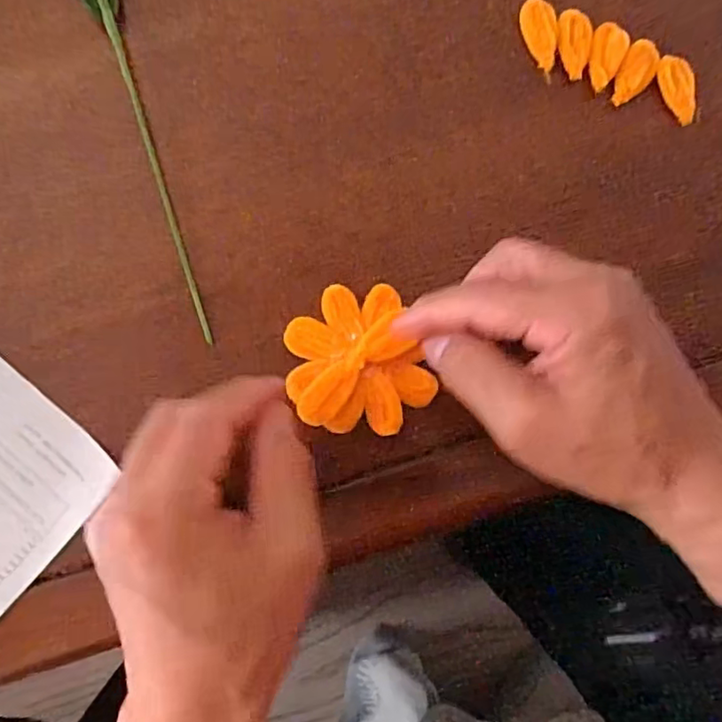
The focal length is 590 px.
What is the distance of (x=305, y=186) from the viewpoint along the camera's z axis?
0.323 m

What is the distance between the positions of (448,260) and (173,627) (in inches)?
8.70

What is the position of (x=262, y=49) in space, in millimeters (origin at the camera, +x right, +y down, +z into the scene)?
(-55, -175, 329)

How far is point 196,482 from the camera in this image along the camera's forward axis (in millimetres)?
209

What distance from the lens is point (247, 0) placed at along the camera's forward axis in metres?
0.328

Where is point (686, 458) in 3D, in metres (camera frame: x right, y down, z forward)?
(0.123, 0.037, 0.221)

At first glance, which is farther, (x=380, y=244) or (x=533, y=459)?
(x=380, y=244)

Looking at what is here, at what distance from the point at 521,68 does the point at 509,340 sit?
185mm

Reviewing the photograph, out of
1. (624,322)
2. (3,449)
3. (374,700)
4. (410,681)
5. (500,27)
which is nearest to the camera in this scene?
(624,322)

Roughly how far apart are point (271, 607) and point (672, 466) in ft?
0.520

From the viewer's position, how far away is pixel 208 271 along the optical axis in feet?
1.033

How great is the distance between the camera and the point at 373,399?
30.4 centimetres

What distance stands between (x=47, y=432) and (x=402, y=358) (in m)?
0.187

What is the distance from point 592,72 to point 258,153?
19.3cm

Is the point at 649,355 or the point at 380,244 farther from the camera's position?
the point at 380,244

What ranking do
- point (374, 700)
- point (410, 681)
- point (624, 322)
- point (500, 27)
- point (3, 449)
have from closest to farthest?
point (624, 322), point (3, 449), point (500, 27), point (410, 681), point (374, 700)

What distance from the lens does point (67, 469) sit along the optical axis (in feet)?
0.992

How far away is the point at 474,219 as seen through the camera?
322mm

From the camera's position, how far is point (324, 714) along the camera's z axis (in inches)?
29.22

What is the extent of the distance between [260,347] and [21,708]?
238 millimetres

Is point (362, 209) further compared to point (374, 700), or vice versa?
point (374, 700)

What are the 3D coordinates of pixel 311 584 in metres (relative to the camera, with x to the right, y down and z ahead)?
(-0.019, 0.087, 0.227)

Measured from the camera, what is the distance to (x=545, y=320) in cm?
22.4
